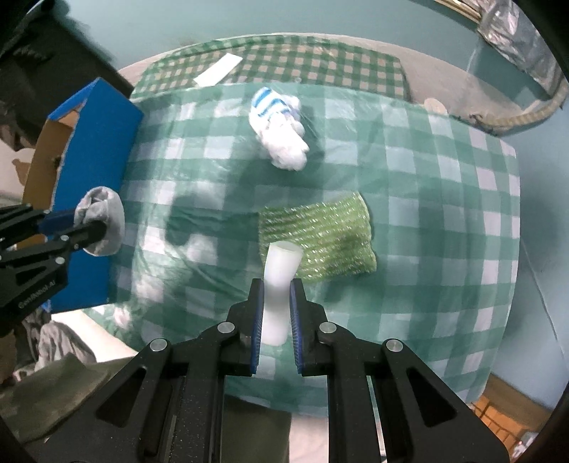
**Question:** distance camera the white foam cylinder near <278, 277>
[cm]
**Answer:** Approximately 11.9 cm.

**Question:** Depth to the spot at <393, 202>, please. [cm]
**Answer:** Approximately 20.1 cm.

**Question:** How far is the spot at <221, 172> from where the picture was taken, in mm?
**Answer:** Approximately 235 mm.

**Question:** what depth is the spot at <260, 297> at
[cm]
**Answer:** Approximately 10.3 cm.

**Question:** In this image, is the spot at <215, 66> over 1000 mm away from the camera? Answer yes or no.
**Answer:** No.

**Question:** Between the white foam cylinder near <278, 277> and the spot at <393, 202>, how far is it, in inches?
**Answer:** Approximately 6.1 in.

